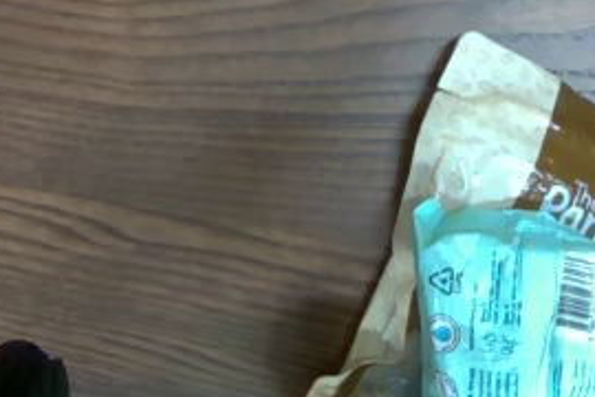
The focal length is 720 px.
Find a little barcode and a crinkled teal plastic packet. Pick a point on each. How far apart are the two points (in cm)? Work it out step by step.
Little barcode: pixel (578, 270), depth ≈ 24.4 cm
Crinkled teal plastic packet: pixel (523, 285), depth ≈ 24.3 cm
Offset in the image plane ≈ 2.0 cm
Depth offset = 24.4 - 24.3 = 0.1 cm
Total distance = √(offset in the image plane² + depth offset²) = √(2.0² + 0.1²) = 2.0 cm
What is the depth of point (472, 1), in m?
0.296
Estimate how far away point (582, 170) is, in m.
0.265
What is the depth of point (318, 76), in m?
0.296
